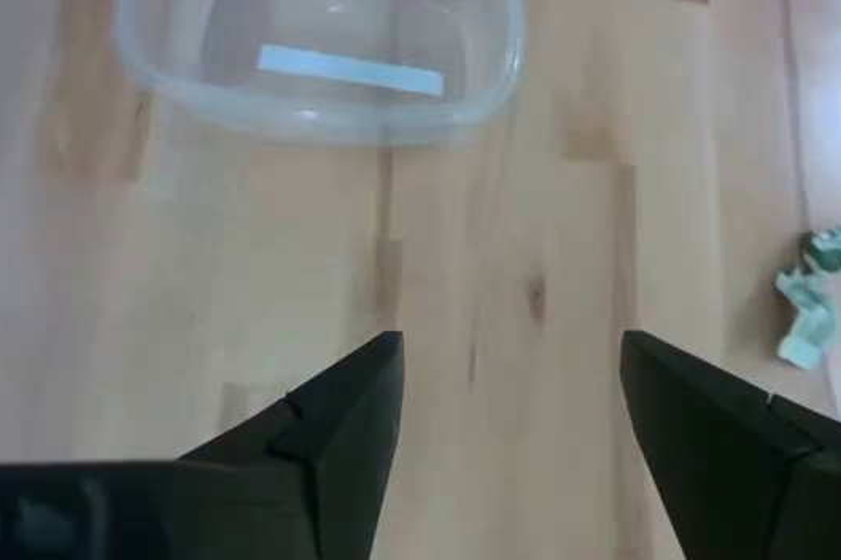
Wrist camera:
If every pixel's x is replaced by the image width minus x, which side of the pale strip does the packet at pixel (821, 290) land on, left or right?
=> left
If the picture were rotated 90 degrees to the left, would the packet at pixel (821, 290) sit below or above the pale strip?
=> above
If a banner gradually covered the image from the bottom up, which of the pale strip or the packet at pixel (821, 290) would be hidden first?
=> the packet
